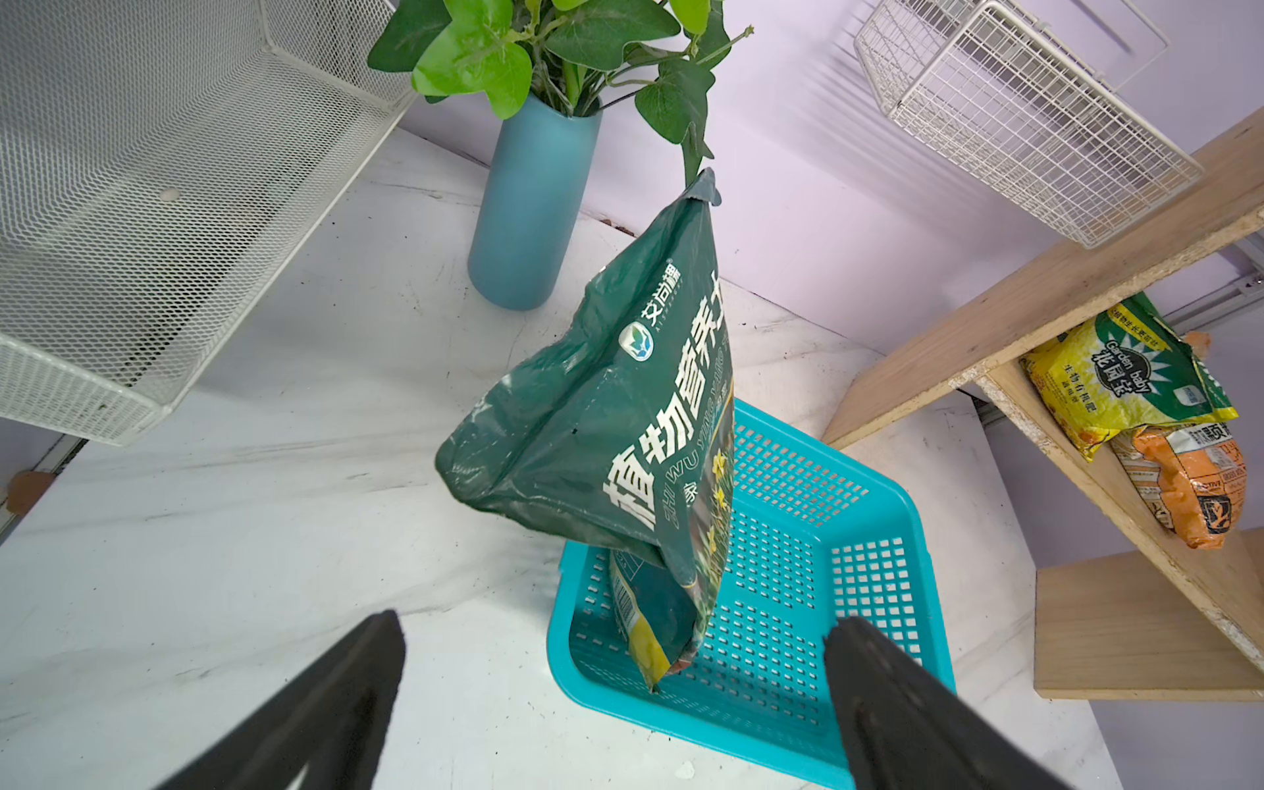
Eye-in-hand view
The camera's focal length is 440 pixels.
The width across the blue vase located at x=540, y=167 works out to 8.5 cm.
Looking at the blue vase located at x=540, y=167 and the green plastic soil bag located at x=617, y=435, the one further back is the blue vase.
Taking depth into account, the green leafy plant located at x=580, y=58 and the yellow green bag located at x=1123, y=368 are 49.8 cm apart.
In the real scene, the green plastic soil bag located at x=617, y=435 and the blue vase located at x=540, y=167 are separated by 27.4 cm, point to point.
